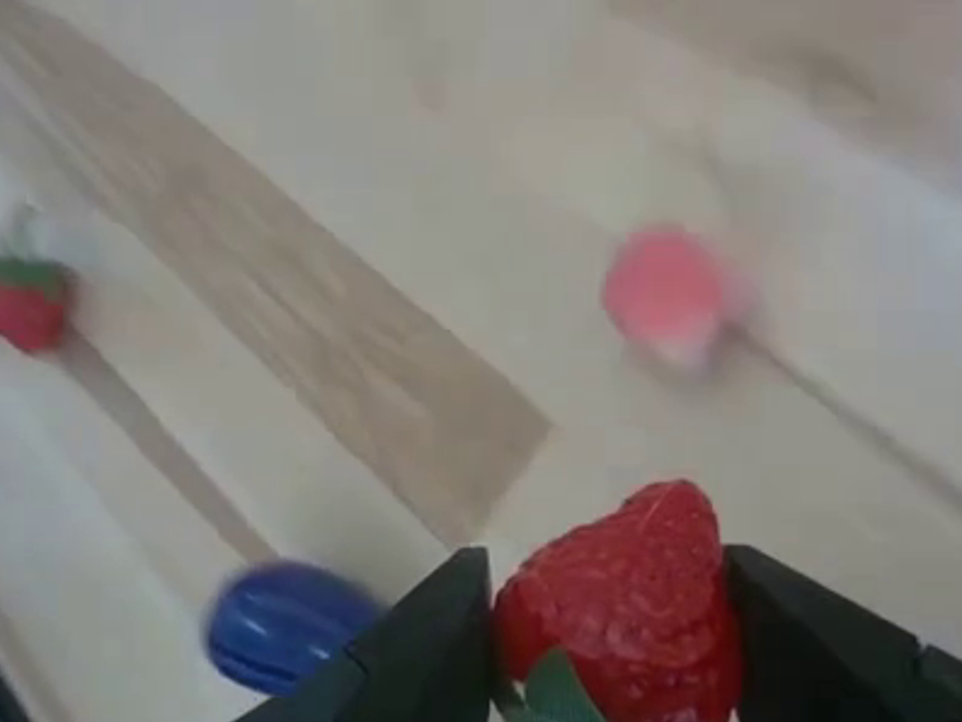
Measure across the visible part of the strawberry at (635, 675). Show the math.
Actual size ≈ 2.8 cm
Opposite edges: (500, 675), (740, 675)
Size in pixels = 740 - 500 = 240 px
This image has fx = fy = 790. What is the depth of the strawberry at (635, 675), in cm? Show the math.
Depth = focal length · actual size / size in pixels = 790 · 2.8 / 240 = 9.2 cm
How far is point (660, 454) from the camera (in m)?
0.18
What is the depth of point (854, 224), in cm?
16.1
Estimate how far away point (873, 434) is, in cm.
16.0
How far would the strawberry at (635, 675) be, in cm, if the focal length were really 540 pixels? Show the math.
Depth = focal length · actual size / size in pixels = 540 · 2.8 / 240 = 6.3 cm
